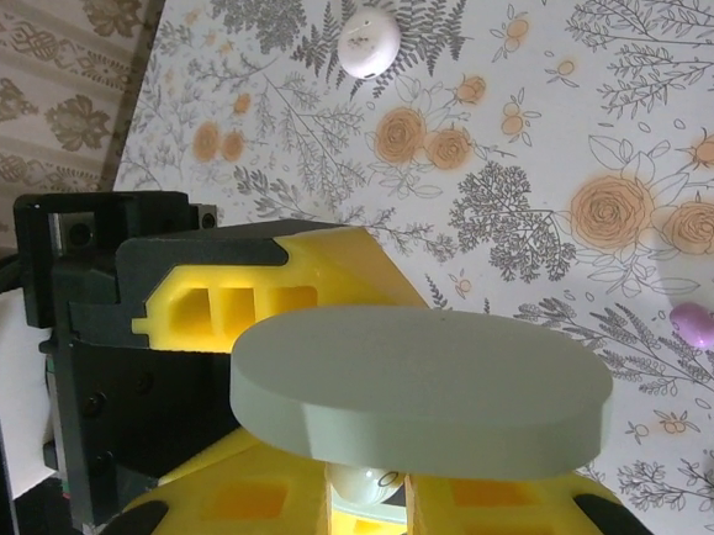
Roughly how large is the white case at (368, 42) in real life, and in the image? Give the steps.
Real size ≈ 4.8 cm
Edges: (368, 8), (368, 77)
Apparent size = 77 − 8 = 69 px
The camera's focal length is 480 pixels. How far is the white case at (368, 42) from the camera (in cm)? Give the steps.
Depth = focal length × real size ÷ apparent size = 480 × 4.8 ÷ 69 = 33.4 cm
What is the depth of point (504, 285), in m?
0.29
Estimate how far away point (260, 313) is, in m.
0.10
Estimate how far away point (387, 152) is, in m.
0.34
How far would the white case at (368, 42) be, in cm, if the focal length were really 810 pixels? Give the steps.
Depth = focal length × real size ÷ apparent size = 810 × 4.8 ÷ 69 = 56.3 cm
